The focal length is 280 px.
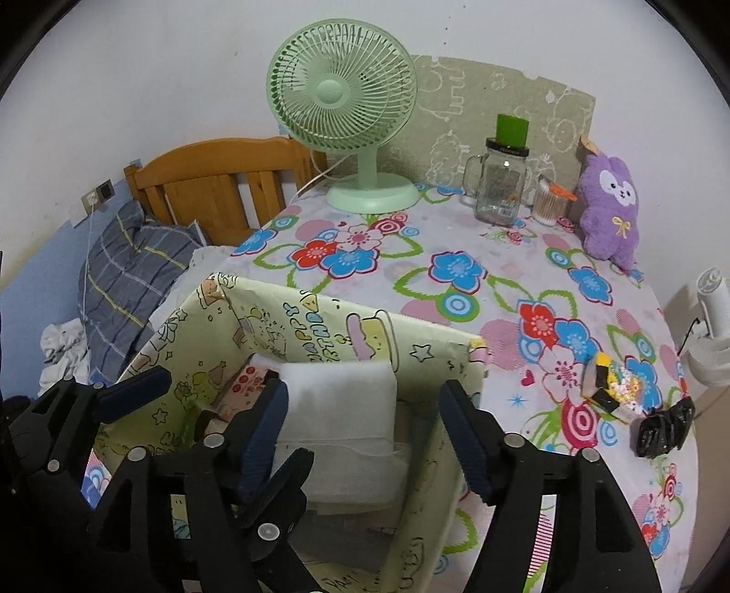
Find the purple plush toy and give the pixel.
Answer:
(609, 210)

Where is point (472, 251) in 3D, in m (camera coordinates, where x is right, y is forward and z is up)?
(0.154, 0.366, 0.086)

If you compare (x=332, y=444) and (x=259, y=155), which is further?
(x=259, y=155)

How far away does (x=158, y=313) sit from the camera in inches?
17.74

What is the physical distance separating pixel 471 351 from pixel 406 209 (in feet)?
1.237

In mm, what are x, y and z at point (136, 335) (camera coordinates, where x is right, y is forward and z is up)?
(-633, 599, -65)

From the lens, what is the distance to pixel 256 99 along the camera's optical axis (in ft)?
1.642

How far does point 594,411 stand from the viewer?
0.188 metres

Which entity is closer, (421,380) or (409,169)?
(421,380)

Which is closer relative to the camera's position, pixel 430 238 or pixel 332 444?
pixel 332 444

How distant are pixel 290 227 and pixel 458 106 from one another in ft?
1.296

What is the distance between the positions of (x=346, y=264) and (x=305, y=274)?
0.053 m

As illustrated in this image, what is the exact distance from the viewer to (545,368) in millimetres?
230

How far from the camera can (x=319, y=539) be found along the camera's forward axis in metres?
0.136

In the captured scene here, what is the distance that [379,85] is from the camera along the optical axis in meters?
0.267

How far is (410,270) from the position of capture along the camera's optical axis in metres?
0.340

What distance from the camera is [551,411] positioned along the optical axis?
19.9cm

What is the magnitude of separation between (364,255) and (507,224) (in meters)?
0.253
